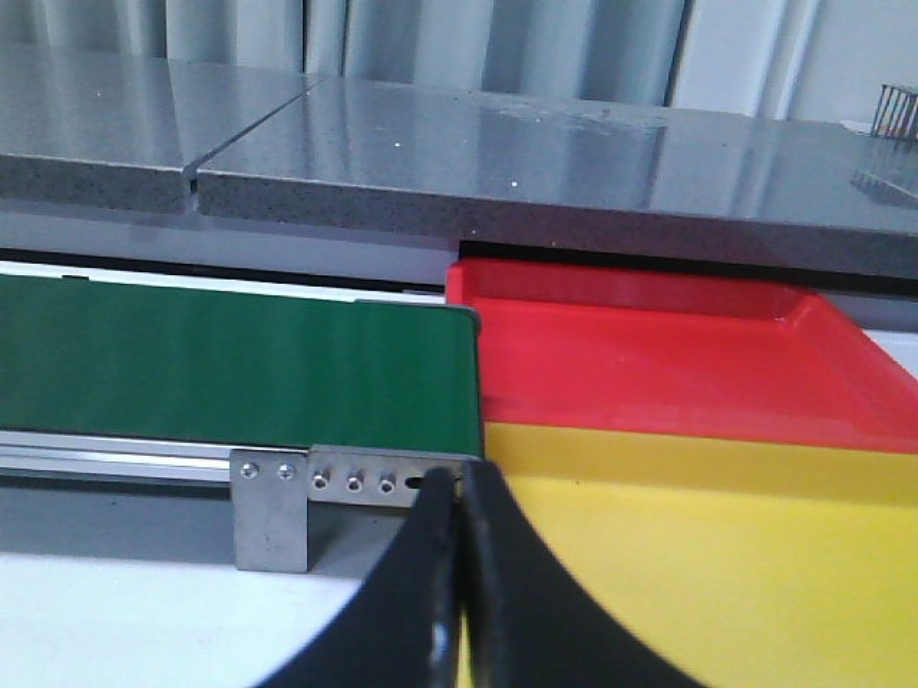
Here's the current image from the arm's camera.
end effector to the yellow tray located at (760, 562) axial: 19.9cm
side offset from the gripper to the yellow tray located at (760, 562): 15.0cm right
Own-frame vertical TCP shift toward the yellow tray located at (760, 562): Down
